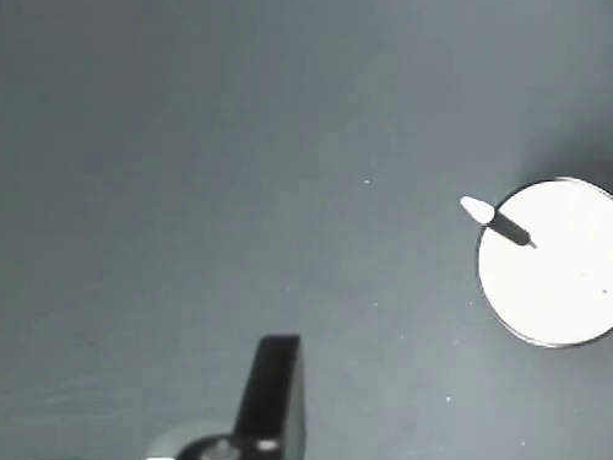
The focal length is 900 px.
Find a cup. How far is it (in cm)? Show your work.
Position in the image: (559, 282)
Endpoints: (534, 183), (588, 341)
Apparent size = sqrt((588 - 534)**2 + (341 - 183)**2) = 167 px
True size ~ 9.5 cm
Depth = focal length * true size / apparent size = 900 * 9.5 / 167 = 51.2 cm
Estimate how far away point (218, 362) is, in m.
0.663
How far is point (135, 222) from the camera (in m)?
0.669
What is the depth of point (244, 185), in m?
0.646
